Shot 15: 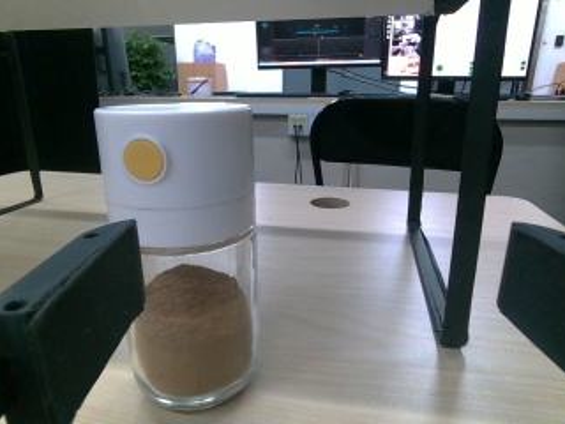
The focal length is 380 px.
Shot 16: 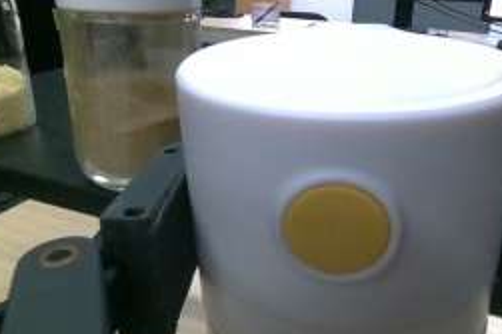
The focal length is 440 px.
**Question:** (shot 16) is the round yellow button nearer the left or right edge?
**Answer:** right

